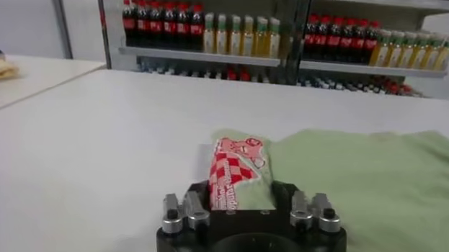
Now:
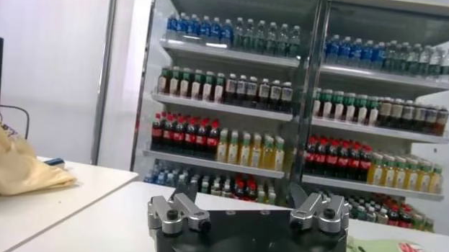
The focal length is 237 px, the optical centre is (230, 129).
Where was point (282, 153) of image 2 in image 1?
[278, 36]
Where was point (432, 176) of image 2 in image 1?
[442, 51]
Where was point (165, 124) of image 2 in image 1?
[137, 12]
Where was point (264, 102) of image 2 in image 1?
out of view
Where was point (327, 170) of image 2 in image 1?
[328, 53]
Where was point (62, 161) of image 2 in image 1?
[1, 52]
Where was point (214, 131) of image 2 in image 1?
[197, 16]
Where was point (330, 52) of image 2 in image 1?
out of view
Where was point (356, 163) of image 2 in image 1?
[360, 42]
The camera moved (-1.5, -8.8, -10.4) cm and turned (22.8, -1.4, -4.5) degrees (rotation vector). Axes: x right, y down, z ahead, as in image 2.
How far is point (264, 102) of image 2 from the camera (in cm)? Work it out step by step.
Match in image 1: out of view, so can't triangulate
Depth by eye ≈ 144.6 cm
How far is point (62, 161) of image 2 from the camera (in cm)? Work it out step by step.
Match in image 1: (1, 52)
Lens distortion: small
Corrected for the turn = (1, 52) rotated by (-22.8, 1.4, 4.5) degrees = (27, 133)
Shift in x = 27 - 62 = -35 px
Pixels from centre = 27 - 230 = -203 px
Depth = (focal length * move right - pixels from centre * move ahead) / shift = (237 * (-1.5) - (-203) * (-10.4)) / (-35) = (-355.5 - 2111.2) / (-35) = -2466.7 / (-35) = 70.5 cm
